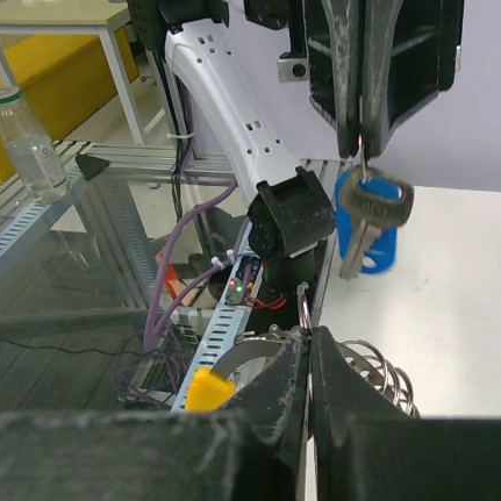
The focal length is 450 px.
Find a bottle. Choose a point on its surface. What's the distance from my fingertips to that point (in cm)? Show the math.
Where the fingertips would meet: pixel (311, 335), depth ≈ 14.9 cm
Bottle: pixel (26, 145), depth ≈ 66.3 cm
Ahead = object depth - fingertip depth = 66.3 - 14.9 = 51.4 cm
Right of the fingertips ≈ -42.7 cm
Down from the fingertips ≈ -22.0 cm
Total distance = √(ahead² + right² + down²) = √(51.4² + (-42.7)² + (-22.0)²) = 70.4 cm
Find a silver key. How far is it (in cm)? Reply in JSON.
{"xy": [381, 200], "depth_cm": 14.2}
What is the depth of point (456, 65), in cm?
18.9
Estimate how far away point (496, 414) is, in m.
0.43
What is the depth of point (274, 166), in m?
0.47
